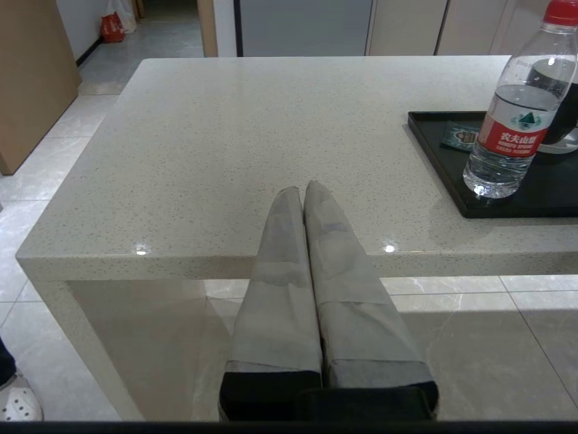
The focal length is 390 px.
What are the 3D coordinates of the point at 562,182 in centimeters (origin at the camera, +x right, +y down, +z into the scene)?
(36.5, -4.5, 54.4)

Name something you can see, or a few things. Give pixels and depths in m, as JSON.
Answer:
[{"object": "bottle", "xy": [512, 121], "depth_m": 0.443}, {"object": "tray", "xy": [542, 207], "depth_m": 0.483}]

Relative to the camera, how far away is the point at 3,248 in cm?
176.3

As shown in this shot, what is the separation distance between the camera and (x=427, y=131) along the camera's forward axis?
643 mm

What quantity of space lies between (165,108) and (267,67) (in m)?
0.281

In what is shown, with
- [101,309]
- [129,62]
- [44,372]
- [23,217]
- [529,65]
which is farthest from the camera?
[129,62]

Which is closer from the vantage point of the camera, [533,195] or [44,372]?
[533,195]

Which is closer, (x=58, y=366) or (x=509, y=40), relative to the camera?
(x=58, y=366)

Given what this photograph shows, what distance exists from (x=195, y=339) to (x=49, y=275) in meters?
0.894

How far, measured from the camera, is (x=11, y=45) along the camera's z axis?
2.230 m

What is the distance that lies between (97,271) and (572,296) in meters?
1.729

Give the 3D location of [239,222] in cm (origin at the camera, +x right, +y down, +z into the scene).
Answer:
(-5.9, 0.7, 46.6)

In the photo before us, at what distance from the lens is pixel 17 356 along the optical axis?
1363 millimetres

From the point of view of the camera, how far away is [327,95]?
75.5cm

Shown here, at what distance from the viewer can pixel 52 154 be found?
2.417 metres

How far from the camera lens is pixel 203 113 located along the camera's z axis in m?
0.686

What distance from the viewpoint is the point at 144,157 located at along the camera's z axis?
0.571 meters

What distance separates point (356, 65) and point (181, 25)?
4.794 m
